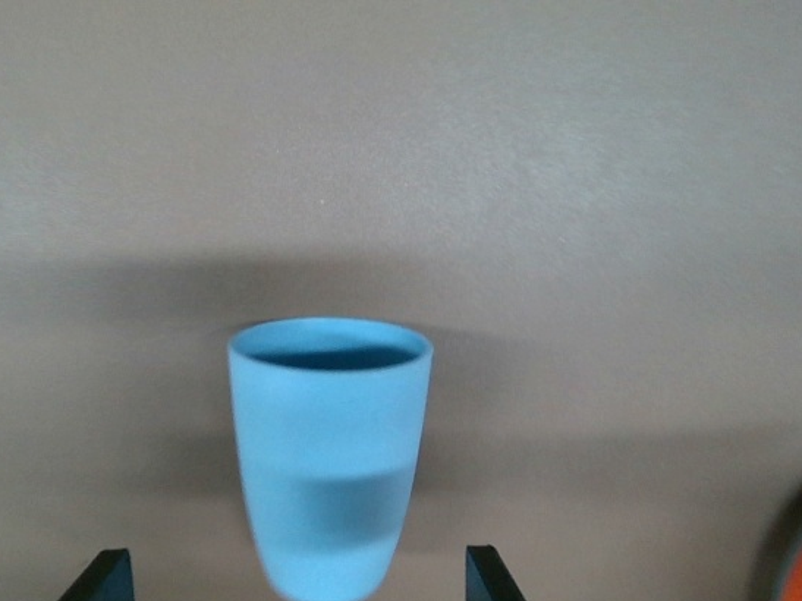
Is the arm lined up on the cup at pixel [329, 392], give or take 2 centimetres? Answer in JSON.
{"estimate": false}
